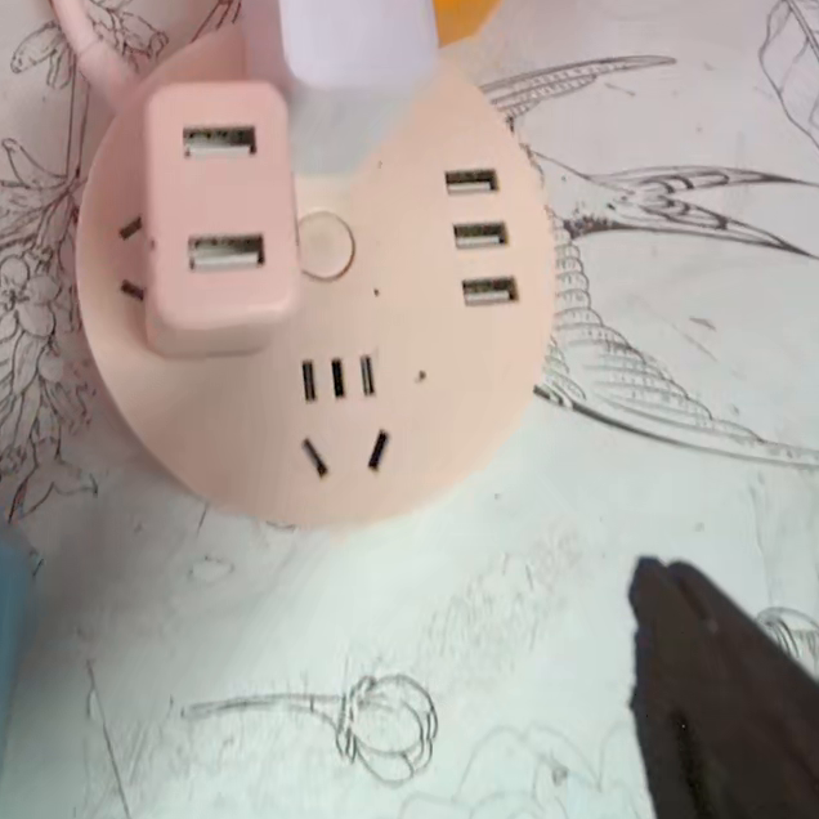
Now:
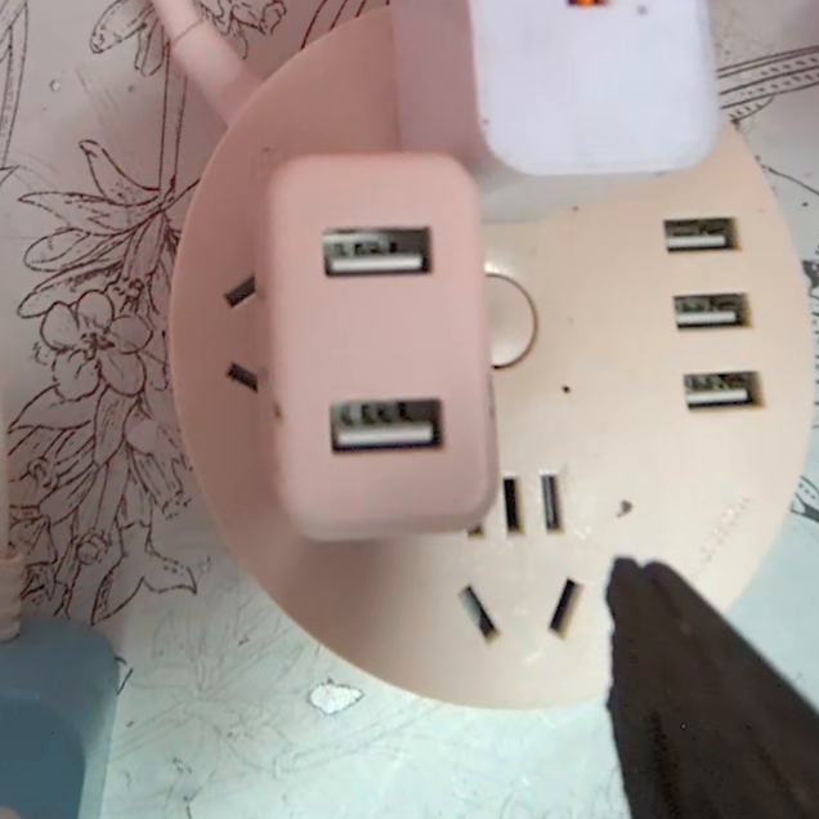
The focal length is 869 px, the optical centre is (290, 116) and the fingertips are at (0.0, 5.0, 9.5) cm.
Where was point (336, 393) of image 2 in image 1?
[192, 230]
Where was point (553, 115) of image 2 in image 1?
[332, 51]
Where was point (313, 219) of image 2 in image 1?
[175, 121]
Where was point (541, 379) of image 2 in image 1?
[358, 285]
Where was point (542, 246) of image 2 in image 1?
[356, 191]
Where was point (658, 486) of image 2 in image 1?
[445, 360]
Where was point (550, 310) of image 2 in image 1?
[363, 236]
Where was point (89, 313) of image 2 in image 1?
[9, 274]
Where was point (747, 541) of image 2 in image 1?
[511, 398]
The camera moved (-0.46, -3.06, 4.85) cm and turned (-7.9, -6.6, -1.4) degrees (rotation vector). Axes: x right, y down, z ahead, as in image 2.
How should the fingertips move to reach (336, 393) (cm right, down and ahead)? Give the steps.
Same point in image 1: (192, 230)
Lens distortion: small
Corrected for the turn = (192, 230) rotated by (7.9, 6.6, 1.4) degrees = (292, 108)
Shift in y = 108 - 393 = -285 px
Pixels from centre = 108 - 116 = -8 px
Depth = (focal length * move down - pixels from centre * move ahead) / shift = (869 * (-3.06) - (-8) * 4.85) / (-285) = (-2659.14 - (-38.8)) / (-285) = -2620.34 / (-285) = 9.2 cm
Right of the camera = (x - centre x) * depth / focal length = (336 - 290) * 9.2 / 869 = 0.5 cm
Down from the camera = (y - centre y) * depth / focal length = (393 - 116) * 9.2 / 869 = 2.9 cm
From the fingertips = (right, down, depth) - fingertips = (0.5, 2.9, 9.2) - (0.0, 5.0, 9.5) = (0.5, -2.1, -0.3) cm
Between the fingers? no
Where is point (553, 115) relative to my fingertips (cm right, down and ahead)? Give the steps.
Same point in image 1: (332, 51)
Lens distortion: small
Corrected for the turn = (332, 51) rotated by (7.9, 6.6, 1.4) degrees = (439, -71)
Shift in y = -71 - 115 = -186 px
Pixels from centre = -71 - 116 = -187 px
Depth = (focal length * move down - pixels from centre * move ahead) / shift = (869 * (-3.06) - (-187) * 4.85) / (-186) = (-2659.14 - (-906.95)) / (-186) = -1752.19 / (-186) = 9.4 cm
Right of the camera = (x - centre x) * depth / focal length = (553 - 290) * 9.4 / 869 = 2.8 cm
Down from the camera = (y - centre y) * depth / focal length = (115 - 116) * 9.4 / 869 = 0.0 cm
From the fingertips = (right, down, depth) - fingertips = (2.8, 0.0, 9.4) - (0.0, 5.0, 9.5) = (2.8, -5.0, -0.1) cm
Between the fingers? no
